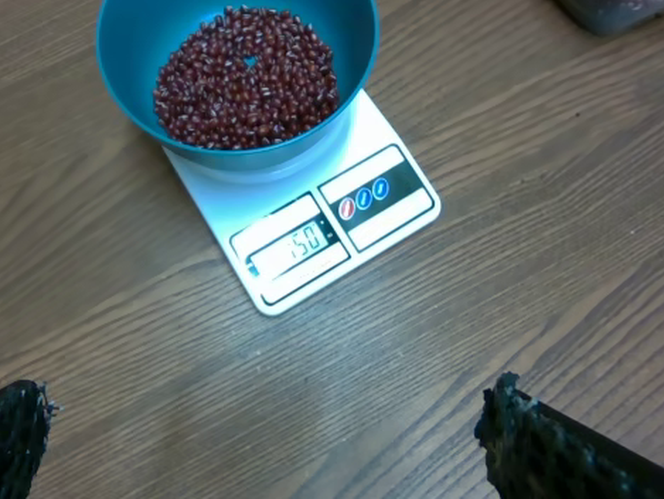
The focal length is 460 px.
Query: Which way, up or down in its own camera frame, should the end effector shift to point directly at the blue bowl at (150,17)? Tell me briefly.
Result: In the picture, up.
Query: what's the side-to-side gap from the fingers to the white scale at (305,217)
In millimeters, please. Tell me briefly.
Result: 24 mm right, more or less.
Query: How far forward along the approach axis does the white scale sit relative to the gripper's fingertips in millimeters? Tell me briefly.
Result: The white scale is 229 mm ahead.
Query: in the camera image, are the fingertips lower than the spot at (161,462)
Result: No.
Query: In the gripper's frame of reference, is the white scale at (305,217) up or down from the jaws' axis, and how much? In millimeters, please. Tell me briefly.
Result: Move 53 mm down.
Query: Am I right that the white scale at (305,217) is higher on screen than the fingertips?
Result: Yes.
